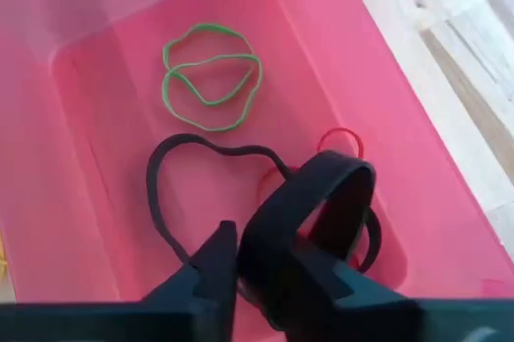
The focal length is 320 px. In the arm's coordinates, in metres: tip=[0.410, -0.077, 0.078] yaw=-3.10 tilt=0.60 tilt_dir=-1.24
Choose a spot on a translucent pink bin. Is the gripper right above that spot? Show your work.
Translucent pink bin: at (65, 70)
Spot straight below the gripper: (257, 232)
Error right in the image ≈ -0.141 m
Error up in the image ≈ 0.118 m
Image right, in the arm's axes = (cos(yaw), sin(yaw)) = (cos(-3.10), sin(-3.10)) = (-0.999, -0.042)
Image up, in the arm's axes = (-sin(yaw), cos(yaw)) = (0.042, -0.999)
Move = error right * image right + error up * image up = -0.141 * (-0.999, -0.042) + 0.118 * (0.042, -0.999) = (0.146, -0.112) m
Goal = tip + move = (0.410, -0.077) + (0.146, -0.112) = (0.556, -0.189) m
Length of the move = sqrt(0.146^2 + (-0.112)^2) = 0.184 m
Lined up (within 0.02 m)? 0.184 >= 0.02, so no
